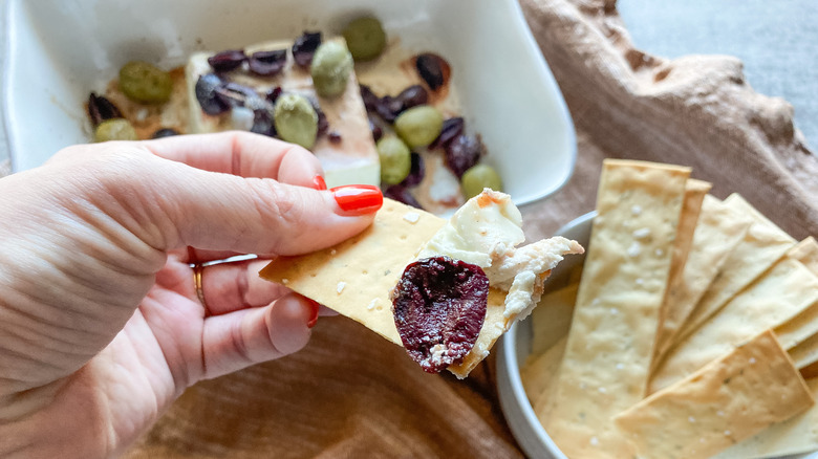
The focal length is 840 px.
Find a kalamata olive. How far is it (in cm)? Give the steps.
Position in the image: (439, 310)
Edge pixels: (428, 371), (450, 258)
Apparent size = sqrt((450 - 428)^2 + (371 - 258)^2) = 115 px
Physical size: about 2.6 cm
Depth = focal length * physical size / apparent size = 840 * 2.6 / 115 = 19.0 cm
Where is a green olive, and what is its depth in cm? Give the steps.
Position in the image: (331, 68)
Edge pixels: (326, 96), (336, 41)
Apparent size = sqrt((336 - 326)^2 + (96 - 41)^2) = 56 px
Physical size: about 2.1 cm
Depth = focal length * physical size / apparent size = 840 * 2.1 / 56 = 31.5 cm
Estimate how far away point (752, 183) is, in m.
0.307
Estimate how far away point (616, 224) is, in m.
0.275
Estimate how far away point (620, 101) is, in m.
0.324
